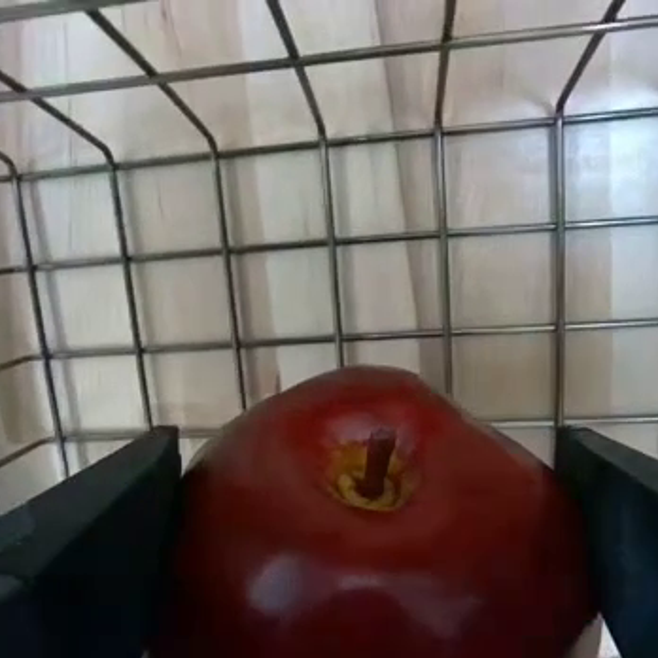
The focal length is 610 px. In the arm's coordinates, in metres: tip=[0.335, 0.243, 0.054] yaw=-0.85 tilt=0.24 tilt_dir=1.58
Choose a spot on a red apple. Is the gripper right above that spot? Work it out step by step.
Red apple: pixel (377, 551)
Spot straight below the gripper: (372, 452)
Offset right in the image ~ 0.004 m
Offset up in the image ~ -0.003 m
Image right, in the arm's axes = (cos(yaw), sin(yaw)) = (cos(-0.85), sin(-0.85)) = (0.660, -0.751)
Image up, in the arm's axes = (-sin(yaw), cos(yaw)) = (0.751, 0.660)
Move = offset right * image right + offset up * image up = 0.004 * (0.660, -0.751) + (-0.003) * (0.751, 0.660) = (0.000, -0.005) m
Target = tip + move = (0.335, 0.243) + (0.000, -0.005) = (0.335, 0.238) m
Distance to move = sqrt(0.000**2 + (-0.005)**2) = 0.005 m
Lined up (within 0.02 m)? 0.005 < 0.02, so yes
